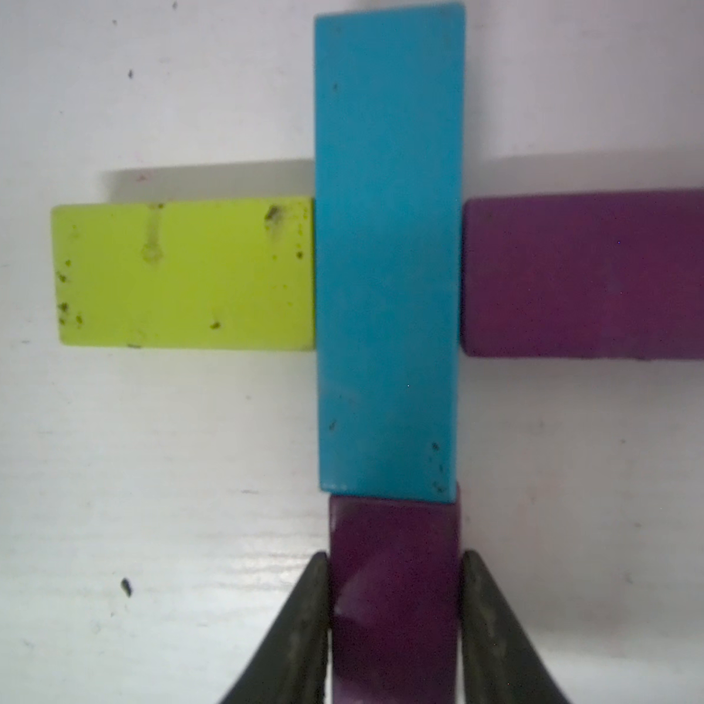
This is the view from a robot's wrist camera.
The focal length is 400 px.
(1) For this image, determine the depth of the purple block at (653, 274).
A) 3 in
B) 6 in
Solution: A
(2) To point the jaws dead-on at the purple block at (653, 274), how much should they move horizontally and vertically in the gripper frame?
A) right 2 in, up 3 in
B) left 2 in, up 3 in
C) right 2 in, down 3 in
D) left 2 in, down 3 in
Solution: A
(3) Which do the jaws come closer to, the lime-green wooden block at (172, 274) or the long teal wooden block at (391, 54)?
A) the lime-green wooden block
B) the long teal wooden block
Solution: A
